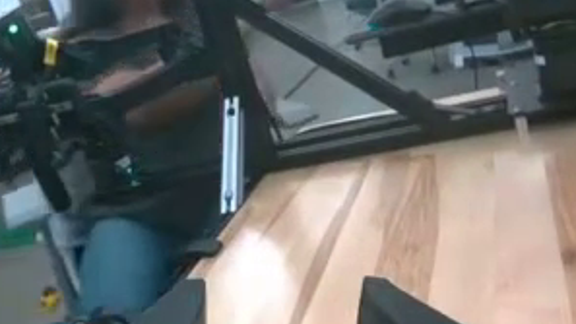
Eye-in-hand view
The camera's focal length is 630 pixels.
Q: What's the length of the vector from the point at (251,37) to the point at (103,103) in inches?
A: roughly 8.1 in
Q: Is it the point at (365,224) or the point at (272,33) that's closer to the camera?
A: the point at (365,224)
Q: How far away from the viewer does the point at (231,20) sit in inches?
A: roughly 29.9 in
Q: Is it the point at (429,315) or the point at (251,37) that's closer to the camera?
A: the point at (429,315)
Q: Report the depth value at the point at (103,103). Answer in inches.
A: roughly 31.4 in
